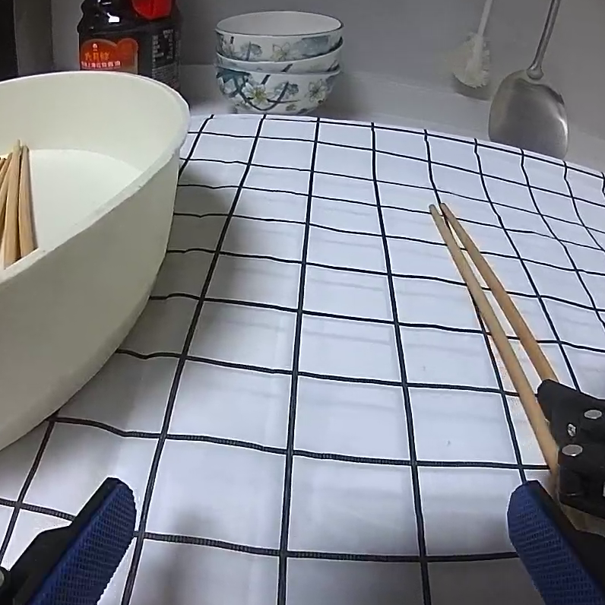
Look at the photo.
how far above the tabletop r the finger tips 1.1 inches
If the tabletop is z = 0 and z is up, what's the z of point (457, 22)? 4.9 inches
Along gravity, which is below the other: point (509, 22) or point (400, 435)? point (400, 435)
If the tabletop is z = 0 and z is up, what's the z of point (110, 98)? 2.6 inches
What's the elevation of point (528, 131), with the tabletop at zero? 1.6 inches
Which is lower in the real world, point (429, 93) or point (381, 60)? point (429, 93)
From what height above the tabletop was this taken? 5.8 inches
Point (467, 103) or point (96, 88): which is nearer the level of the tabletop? point (467, 103)
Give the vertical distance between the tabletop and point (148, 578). 0.0 inches
